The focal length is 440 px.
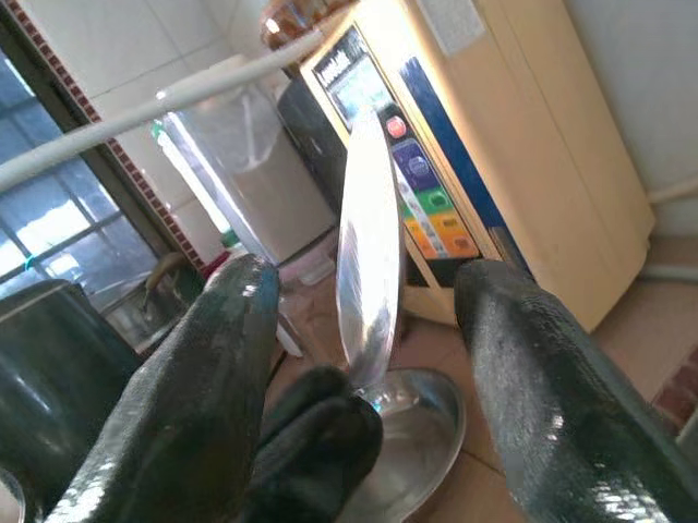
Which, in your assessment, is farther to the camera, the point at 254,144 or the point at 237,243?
the point at 237,243

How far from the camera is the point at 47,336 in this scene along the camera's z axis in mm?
405

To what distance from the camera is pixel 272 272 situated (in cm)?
9.9

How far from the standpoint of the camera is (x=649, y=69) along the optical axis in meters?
0.323

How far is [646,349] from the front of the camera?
29.4 cm

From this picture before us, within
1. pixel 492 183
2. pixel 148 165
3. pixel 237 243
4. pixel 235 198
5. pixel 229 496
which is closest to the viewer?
pixel 229 496

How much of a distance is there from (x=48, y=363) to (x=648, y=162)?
22.18 inches

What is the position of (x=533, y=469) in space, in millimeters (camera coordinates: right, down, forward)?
(29, 33, 65)

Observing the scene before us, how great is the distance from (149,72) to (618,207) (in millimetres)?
847

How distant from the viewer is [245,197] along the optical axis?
0.482 meters

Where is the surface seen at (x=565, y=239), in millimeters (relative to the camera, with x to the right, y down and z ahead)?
(152, -9, 297)

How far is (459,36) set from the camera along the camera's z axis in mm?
269

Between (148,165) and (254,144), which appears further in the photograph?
(148,165)

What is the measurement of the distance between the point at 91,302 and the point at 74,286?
0.023m

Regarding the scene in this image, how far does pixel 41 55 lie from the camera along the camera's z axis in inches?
31.49

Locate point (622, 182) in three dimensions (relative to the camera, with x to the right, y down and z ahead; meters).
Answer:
(0.213, -0.054, 0.330)

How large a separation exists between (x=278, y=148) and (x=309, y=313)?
0.188 metres

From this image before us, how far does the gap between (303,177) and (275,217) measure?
57 millimetres

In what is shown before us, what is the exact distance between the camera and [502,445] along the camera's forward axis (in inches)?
2.92

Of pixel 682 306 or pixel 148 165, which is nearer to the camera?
pixel 682 306

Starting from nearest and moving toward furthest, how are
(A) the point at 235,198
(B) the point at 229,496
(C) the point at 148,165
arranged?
(B) the point at 229,496
(A) the point at 235,198
(C) the point at 148,165

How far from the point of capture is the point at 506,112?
0.281 m

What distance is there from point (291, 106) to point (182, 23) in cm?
58.6
